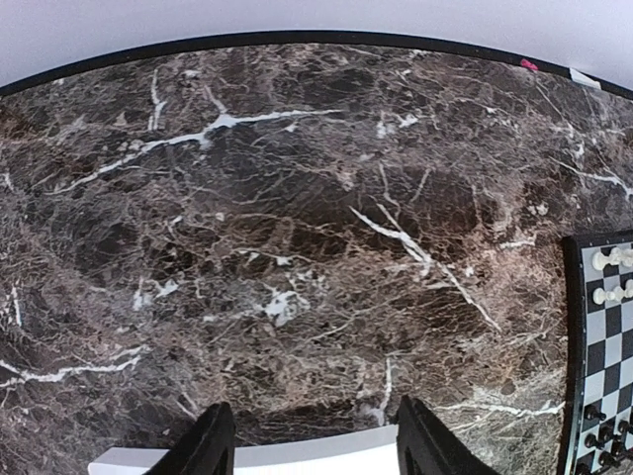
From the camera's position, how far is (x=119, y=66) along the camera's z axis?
0.282 metres

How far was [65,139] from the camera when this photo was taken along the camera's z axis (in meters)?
0.270

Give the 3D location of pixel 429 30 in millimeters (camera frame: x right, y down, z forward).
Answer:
(133, -228, 308)

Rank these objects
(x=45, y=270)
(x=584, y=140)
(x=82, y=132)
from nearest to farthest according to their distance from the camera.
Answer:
(x=45, y=270), (x=82, y=132), (x=584, y=140)

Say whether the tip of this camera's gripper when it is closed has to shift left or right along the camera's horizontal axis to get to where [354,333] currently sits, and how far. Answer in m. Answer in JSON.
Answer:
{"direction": "right", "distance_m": 0.033}

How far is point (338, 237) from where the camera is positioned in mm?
265

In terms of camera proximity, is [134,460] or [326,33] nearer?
[134,460]

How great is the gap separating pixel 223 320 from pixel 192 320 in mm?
25

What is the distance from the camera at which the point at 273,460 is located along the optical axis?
0.210 m

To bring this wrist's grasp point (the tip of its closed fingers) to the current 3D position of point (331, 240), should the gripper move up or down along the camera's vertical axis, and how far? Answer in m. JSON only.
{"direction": "up", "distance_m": 0.052}

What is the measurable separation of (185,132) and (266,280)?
0.147 meters

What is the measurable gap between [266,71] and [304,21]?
0.254 feet

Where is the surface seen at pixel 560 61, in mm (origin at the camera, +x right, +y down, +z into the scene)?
(334, -233, 320)

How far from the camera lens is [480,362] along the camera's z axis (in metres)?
0.254

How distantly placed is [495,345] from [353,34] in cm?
33.6

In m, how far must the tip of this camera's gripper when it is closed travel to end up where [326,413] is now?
0.174

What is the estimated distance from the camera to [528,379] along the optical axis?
0.252 m

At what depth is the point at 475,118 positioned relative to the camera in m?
0.287

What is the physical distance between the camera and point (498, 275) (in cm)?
26.6

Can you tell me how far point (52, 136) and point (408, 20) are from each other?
389 mm

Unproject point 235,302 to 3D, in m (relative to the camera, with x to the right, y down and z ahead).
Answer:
(-0.056, 0.049, 0.255)

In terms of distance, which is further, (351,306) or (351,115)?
(351,115)

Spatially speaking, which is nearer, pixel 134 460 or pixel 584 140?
pixel 134 460

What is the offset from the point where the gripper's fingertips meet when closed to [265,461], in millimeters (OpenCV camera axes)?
(-33, 108, 117)

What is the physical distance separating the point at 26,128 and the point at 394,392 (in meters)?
0.453

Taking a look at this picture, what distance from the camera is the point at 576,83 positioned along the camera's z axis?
1.002 ft

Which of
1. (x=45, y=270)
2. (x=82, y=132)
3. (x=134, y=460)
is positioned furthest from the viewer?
(x=82, y=132)
